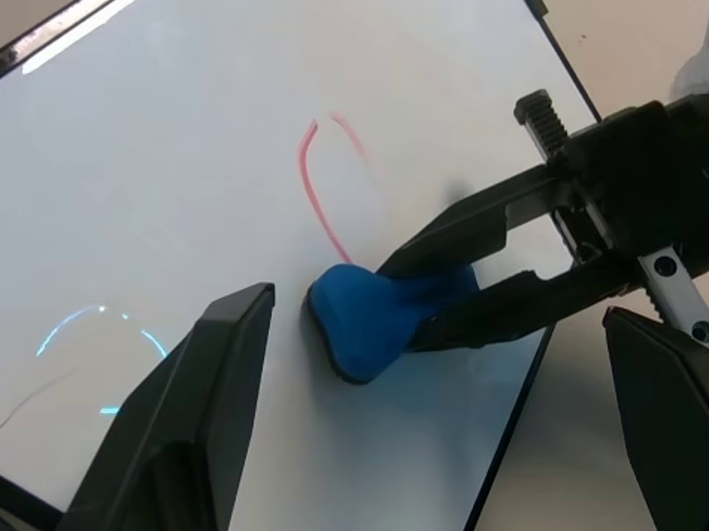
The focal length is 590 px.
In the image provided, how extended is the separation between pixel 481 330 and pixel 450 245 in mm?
33

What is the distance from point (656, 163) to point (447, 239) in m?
0.073

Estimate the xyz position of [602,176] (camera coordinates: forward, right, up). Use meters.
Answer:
(0.180, 0.077, 0.028)

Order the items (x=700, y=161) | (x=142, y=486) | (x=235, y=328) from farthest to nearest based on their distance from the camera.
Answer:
(x=700, y=161) → (x=235, y=328) → (x=142, y=486)

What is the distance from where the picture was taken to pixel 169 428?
0.259ft

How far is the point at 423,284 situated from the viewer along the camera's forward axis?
8.82 inches

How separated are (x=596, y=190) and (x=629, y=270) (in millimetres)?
28

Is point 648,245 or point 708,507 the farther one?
point 648,245

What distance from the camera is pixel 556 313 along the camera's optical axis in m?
0.200

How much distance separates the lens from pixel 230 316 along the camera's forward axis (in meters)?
0.103

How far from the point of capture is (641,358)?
10.4 centimetres

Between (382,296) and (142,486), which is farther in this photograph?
(382,296)

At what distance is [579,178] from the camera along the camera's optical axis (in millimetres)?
185

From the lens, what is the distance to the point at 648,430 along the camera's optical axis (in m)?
0.100

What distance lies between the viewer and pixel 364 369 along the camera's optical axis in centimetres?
21.3

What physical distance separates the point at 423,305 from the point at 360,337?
28 millimetres

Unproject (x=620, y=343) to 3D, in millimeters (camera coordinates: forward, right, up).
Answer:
(113, 53, -15)
